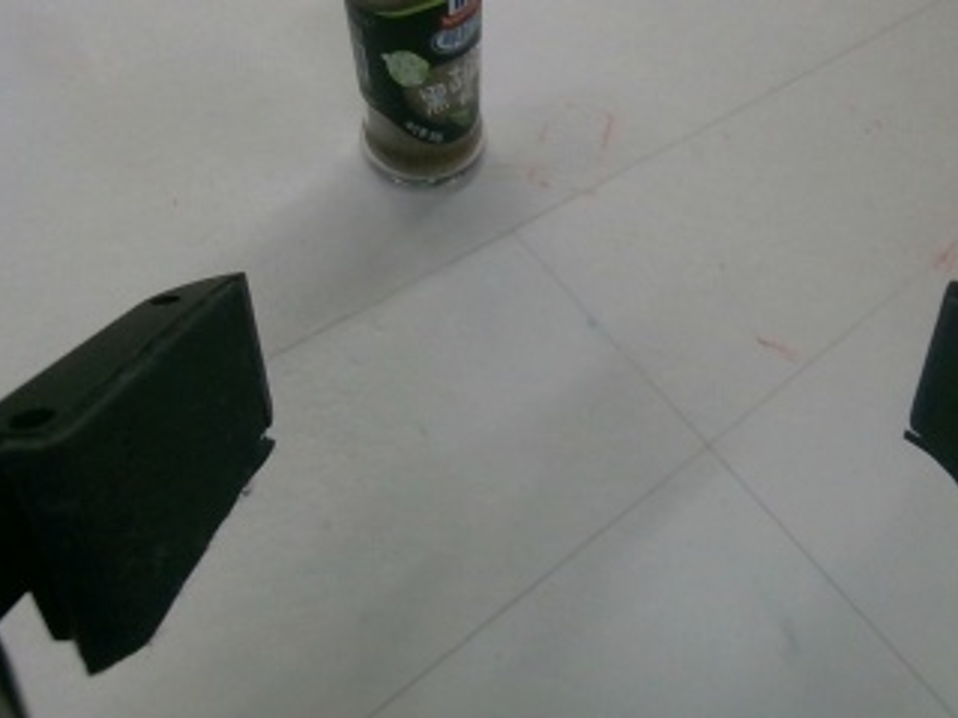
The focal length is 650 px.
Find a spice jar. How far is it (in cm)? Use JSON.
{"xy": [417, 37], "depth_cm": 16.8}
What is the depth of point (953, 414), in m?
0.080
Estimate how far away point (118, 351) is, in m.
0.066
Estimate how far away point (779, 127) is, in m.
0.249
